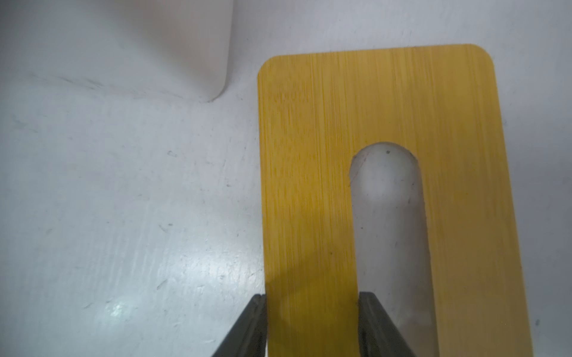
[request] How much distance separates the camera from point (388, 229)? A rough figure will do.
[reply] About 113 mm.
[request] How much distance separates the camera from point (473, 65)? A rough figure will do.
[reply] About 102 mm.
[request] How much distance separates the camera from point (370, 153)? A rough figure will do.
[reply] About 114 mm.
